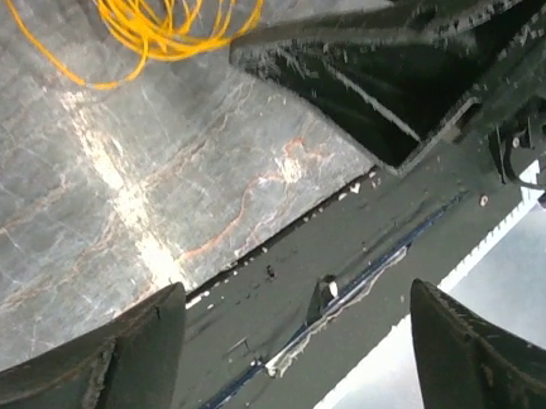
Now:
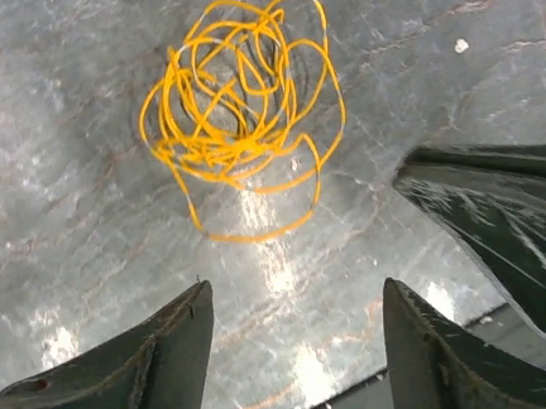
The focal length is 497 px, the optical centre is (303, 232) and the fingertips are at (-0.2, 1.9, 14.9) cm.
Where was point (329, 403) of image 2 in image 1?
[264, 246]
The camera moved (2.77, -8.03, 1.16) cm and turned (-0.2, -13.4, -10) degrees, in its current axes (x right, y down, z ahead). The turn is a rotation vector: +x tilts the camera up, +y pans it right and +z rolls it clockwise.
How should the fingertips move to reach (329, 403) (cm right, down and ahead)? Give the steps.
Same point in image 1: (264, 246)
Lens distortion: small
With the camera's turn undone = (264, 246) rotated by (0.2, 13.4, 10) degrees = (379, 248)
Shift in y = 248 − 403 = -155 px
Pixels from centre = 248 − 232 = 16 px
Depth = (focal length × move down − pixels from centre × move ahead) / shift = (497 × (-8.03) − 16 × 1.16) / (-155) = (-3990.91 − 18.56) / (-155) = -4009.47 / (-155) = 25.9 cm
Right of the camera = (x − centre x) × depth / focal length = (329 − 303) × 25.9 / 497 = 1.4 cm
Down from the camera = (y − centre y) × depth / focal length = (403 − 232) × 25.9 / 497 = 8.9 cm
From the fingertips = (right, down, depth) − fingertips = (1.4, 8.9, 25.9) − (-0.2, 1.9, 14.9) = (1.6, 7.0, 11.0) cm
Would the fingertips close on that exact spot? no
